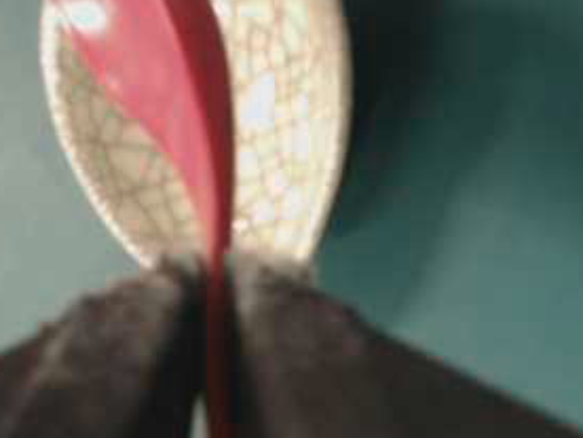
Estimate the camera's range to the dish located at x=294, y=30. Answer in millimetres. No need to be exact.
Answer:
266 millimeters
Tell me how far into the scene point x=575, y=274 sits, measured from the camera. Answer in millimetres. No need to be exact.
Answer:
264 millimeters
Does the gap between the lens and point x=248, y=197 exceed 500 millimeters?
Answer:
no
I'm wondering how far the dish located at x=294, y=30 is from point x=393, y=227. Answer in millimetres. No need to be exact.
Answer:
44 millimeters
what is distance of point x=26, y=223 to the camera
Answer in millimetres. No need to be exact.
Answer:
303 millimeters
In this picture, how far from the camera is point x=446, y=290, in millimetres? No need to be exact.
Answer:
272 millimeters
What's the range from the camera to point x=239, y=17, in millimetres? No need to be exact.
Answer:
272 millimeters
Checking: how far is point x=516, y=352 from my camera right now, in millimetres? No need to be exact.
Answer:
267 millimeters
